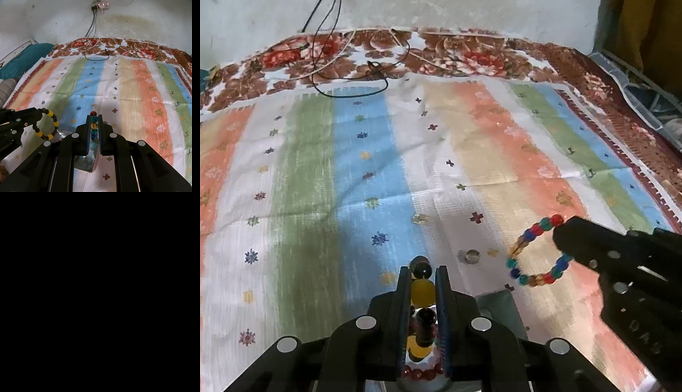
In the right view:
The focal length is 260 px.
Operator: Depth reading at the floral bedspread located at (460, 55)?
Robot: about 76.8 cm
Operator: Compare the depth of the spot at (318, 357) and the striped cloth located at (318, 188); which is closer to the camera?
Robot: the spot at (318, 357)
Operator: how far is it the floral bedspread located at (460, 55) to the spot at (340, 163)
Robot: about 60.0 cm
